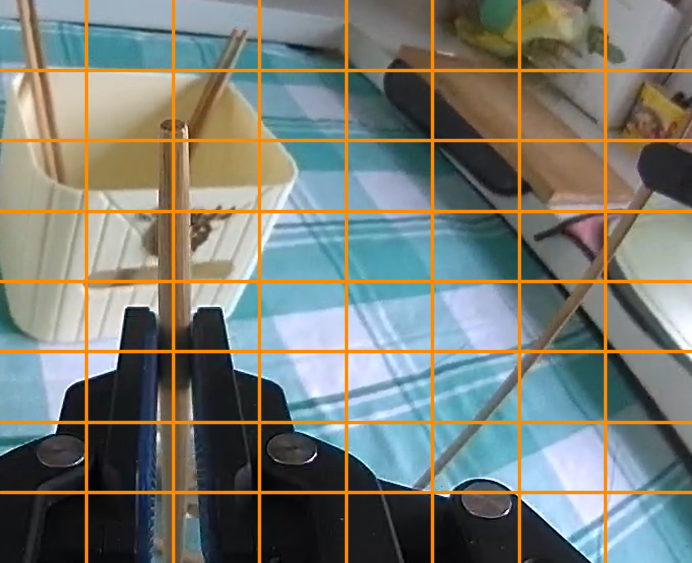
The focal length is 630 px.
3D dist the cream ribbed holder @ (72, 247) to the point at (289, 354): 18.7 centimeters
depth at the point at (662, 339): 55.4 centimeters
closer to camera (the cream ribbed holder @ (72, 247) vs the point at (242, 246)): the cream ribbed holder @ (72, 247)
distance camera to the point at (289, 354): 44.7 centimeters
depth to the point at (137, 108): 39.8 centimeters
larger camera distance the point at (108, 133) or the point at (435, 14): the point at (435, 14)
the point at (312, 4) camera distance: 86.3 centimeters
